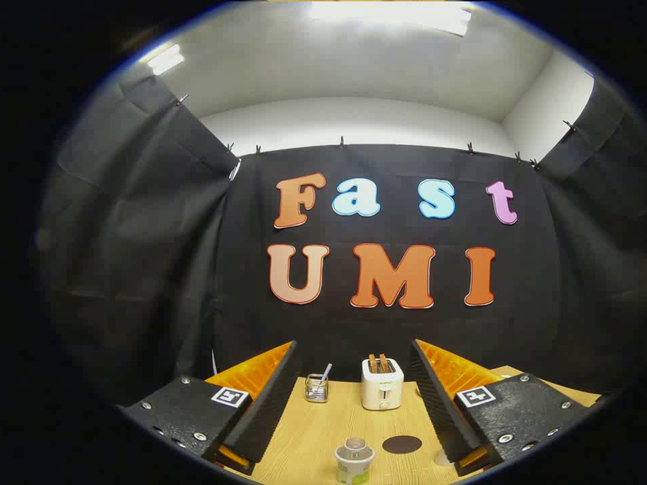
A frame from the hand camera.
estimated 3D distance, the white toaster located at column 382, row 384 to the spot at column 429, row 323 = 380 mm
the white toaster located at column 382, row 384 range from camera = 468 mm
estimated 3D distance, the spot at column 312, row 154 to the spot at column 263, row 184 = 351 mm
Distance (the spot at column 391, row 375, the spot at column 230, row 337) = 718 mm
